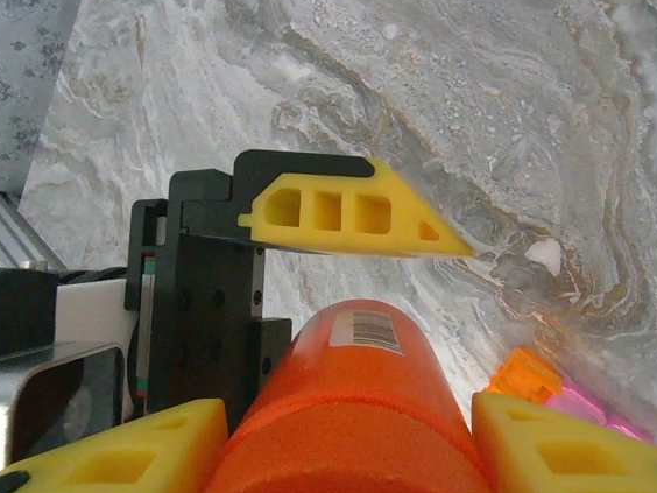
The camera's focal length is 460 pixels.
3D dist the spot at (627, 98) to the spot at (496, 444) = 0.239 meters
lens-to-spot at (552, 125) distance = 0.259 meters
the spot at (603, 452) z distance from camera = 0.069 meters
camera range to the spot at (51, 189) = 0.527 meters
the spot at (147, 422) distance from the spot at (552, 125) = 0.261 meters
camera range to the spot at (147, 422) = 0.081 meters
the spot at (51, 189) distance from the spot at (322, 438) = 0.568 meters
